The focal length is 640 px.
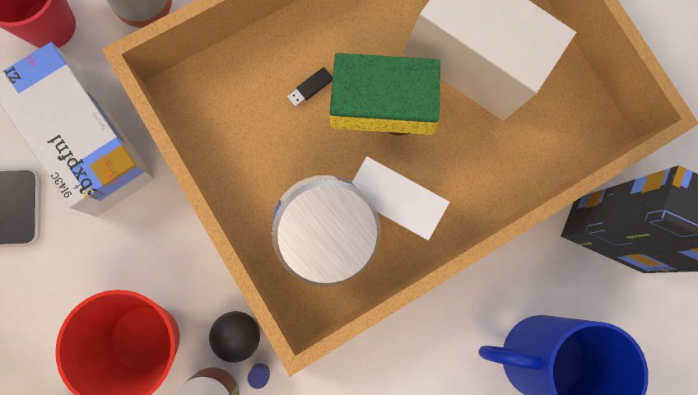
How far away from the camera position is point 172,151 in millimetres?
508

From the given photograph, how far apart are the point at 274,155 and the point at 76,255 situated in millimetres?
195

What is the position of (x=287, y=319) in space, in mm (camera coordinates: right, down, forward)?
(-54, 108, 567)

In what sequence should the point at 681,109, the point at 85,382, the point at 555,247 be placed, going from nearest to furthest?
1. the point at 85,382
2. the point at 681,109
3. the point at 555,247

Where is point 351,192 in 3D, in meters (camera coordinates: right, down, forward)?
(0.002, -0.003, 0.492)

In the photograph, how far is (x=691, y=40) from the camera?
636 millimetres

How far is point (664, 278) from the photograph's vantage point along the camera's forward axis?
601mm

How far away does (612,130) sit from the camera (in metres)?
0.614

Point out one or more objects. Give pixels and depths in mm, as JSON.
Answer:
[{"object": "block", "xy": [400, 198], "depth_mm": 528}, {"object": "can", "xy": [325, 230], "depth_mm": 493}, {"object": "box", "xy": [641, 222], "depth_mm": 459}]

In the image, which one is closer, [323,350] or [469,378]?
[323,350]

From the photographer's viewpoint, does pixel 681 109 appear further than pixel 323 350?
Yes

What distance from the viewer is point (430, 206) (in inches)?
20.71

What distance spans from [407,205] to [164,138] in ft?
0.666

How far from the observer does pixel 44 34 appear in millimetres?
547

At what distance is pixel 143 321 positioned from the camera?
55.7 centimetres

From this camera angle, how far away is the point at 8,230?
21.84 inches

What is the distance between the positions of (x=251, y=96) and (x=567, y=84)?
0.302 m

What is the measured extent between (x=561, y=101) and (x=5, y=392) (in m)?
0.563
